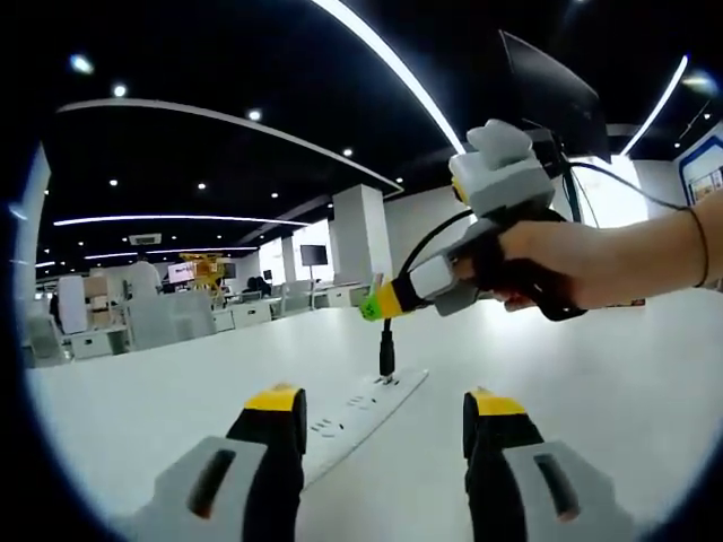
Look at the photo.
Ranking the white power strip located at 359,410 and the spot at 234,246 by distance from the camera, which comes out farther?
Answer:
The spot at 234,246.
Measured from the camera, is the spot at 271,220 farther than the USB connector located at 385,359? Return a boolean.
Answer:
True
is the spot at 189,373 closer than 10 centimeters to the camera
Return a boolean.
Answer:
False
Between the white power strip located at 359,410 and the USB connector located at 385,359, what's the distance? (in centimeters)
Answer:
About 5.3 centimeters.
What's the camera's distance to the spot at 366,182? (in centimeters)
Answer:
About 449.2 centimeters.
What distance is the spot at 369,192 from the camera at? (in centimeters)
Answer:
About 420.8 centimeters.
